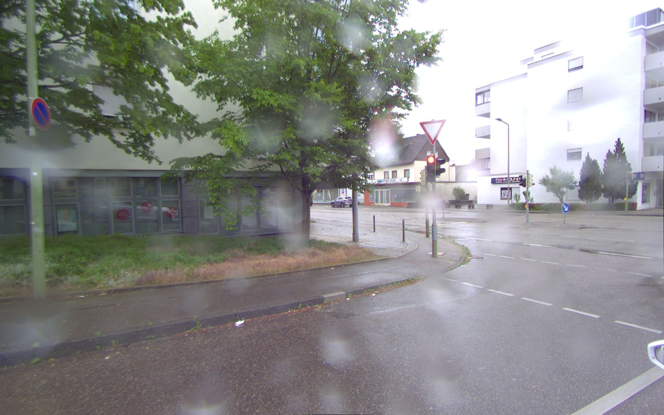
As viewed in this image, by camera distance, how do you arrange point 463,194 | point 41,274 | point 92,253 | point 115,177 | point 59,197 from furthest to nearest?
point 463,194
point 115,177
point 59,197
point 92,253
point 41,274

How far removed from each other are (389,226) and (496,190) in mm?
24057

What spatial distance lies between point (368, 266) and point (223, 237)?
477 cm

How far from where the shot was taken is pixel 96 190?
33.6 feet

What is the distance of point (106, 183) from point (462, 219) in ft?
73.6

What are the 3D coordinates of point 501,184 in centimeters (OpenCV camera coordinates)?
(1926, -287, 3916)

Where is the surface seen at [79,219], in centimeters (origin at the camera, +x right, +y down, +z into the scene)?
(-741, 25, 989)

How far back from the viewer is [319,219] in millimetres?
28440

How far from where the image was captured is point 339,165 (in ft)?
31.9

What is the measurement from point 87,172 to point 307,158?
22.0 ft

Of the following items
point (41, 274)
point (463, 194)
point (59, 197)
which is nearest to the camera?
point (41, 274)

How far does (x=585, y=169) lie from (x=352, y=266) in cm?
3006

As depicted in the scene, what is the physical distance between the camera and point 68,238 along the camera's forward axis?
8215 millimetres

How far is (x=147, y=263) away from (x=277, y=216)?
7311 millimetres

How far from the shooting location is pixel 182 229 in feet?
36.9

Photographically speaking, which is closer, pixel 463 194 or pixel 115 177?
pixel 115 177

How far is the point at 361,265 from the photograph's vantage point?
27.4 ft

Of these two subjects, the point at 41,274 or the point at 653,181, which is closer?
the point at 41,274

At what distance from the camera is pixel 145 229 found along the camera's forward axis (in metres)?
10.5

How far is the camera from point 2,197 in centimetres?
900

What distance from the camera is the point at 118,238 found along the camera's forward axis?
868 cm

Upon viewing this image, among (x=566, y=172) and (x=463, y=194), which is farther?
(x=463, y=194)

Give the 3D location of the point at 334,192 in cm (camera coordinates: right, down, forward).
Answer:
(-1, -325, 6543)
